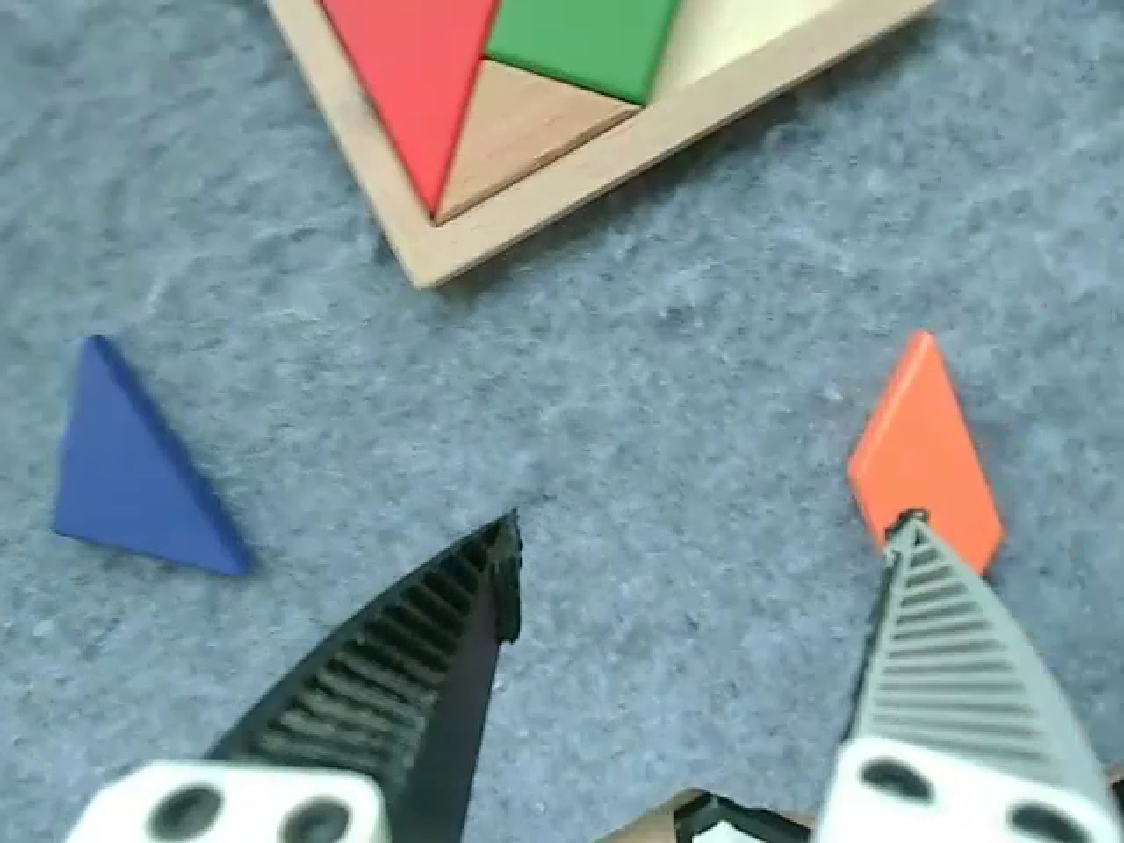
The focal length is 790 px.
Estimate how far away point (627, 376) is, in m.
0.179
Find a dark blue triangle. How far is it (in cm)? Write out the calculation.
Pixel: (132, 476)
Endpoints: (55, 529), (183, 445)
Span in pixels = sqrt((183 - 55)^2 + (529 - 445)^2) = 153 px
Real span ≈ 3.4 cm
Depth = focal length * real span / span in pixels = 790 * 3.4 / 153 = 17.6 cm
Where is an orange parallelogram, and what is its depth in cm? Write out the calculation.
Pixel: (922, 457)
Endpoints: (853, 487), (973, 443)
Span in pixels = sqrt((973 - 853)^2 + (487 - 443)^2) = 128 px
Real span ≈ 2.7 cm
Depth = focal length * real span / span in pixels = 790 * 2.7 / 128 = 16.7 cm
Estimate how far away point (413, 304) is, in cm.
18.1
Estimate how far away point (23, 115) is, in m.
0.182
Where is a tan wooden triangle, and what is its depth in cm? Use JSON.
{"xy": [518, 132], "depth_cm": 16.5}
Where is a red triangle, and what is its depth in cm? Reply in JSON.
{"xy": [424, 60], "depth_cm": 16.4}
